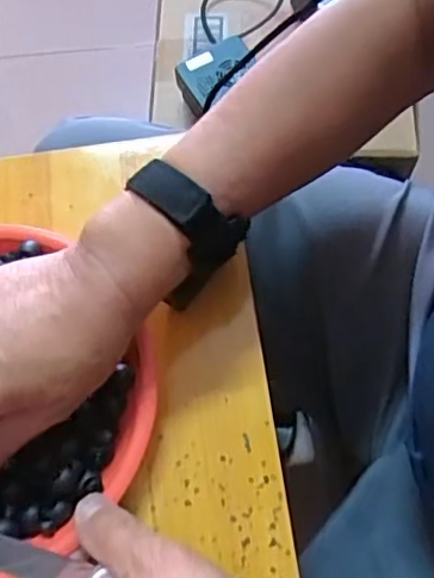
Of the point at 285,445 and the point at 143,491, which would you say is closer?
the point at 143,491

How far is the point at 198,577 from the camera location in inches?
13.33

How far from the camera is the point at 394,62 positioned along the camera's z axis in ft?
1.150

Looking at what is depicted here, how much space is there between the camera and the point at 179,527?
0.413 m

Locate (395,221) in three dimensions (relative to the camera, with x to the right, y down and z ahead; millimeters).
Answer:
(133, -51, 498)

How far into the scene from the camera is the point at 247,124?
0.355 metres

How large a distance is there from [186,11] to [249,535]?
528 mm

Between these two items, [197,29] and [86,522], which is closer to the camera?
[86,522]

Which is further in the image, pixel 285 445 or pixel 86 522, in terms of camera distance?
pixel 285 445

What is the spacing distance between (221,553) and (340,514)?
146 millimetres

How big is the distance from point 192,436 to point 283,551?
3.18 inches

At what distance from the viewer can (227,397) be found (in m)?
0.432

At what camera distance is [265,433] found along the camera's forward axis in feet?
1.391

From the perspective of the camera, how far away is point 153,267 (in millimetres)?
360

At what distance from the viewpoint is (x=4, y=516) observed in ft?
1.279

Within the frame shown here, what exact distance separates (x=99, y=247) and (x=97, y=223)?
15mm

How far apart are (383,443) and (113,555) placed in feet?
0.773

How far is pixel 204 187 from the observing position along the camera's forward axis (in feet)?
1.172

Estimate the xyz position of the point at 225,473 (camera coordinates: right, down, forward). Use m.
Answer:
(0.007, 0.105, 0.419)

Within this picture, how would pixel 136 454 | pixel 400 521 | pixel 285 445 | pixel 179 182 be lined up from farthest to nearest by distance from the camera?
pixel 285 445
pixel 400 521
pixel 136 454
pixel 179 182

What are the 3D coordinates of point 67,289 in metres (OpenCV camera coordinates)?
(-0.074, -0.002, 0.360)

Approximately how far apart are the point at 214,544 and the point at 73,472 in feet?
0.290

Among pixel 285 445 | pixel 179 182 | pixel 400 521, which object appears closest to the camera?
pixel 179 182
